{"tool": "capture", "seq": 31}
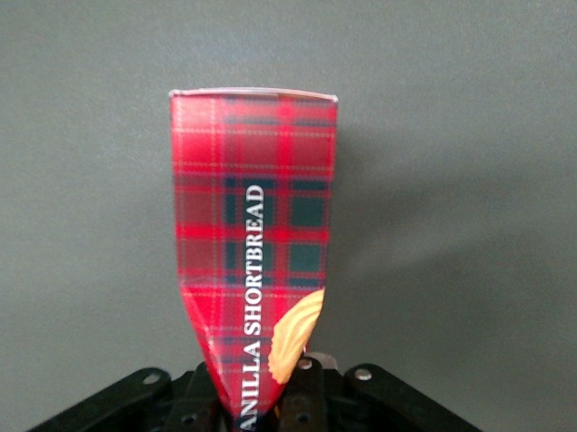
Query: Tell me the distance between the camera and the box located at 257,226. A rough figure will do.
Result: about 88 millimetres
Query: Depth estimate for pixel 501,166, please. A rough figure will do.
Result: about 184 millimetres
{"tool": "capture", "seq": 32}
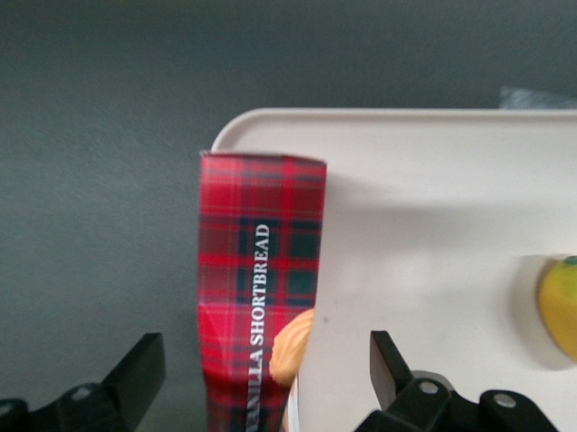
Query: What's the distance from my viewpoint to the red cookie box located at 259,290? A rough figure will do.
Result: about 113 millimetres
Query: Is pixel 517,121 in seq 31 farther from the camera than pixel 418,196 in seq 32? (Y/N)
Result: N
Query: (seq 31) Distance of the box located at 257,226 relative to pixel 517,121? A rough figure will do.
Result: about 163 millimetres
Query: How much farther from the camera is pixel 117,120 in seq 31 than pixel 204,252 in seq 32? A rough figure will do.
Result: 80 millimetres
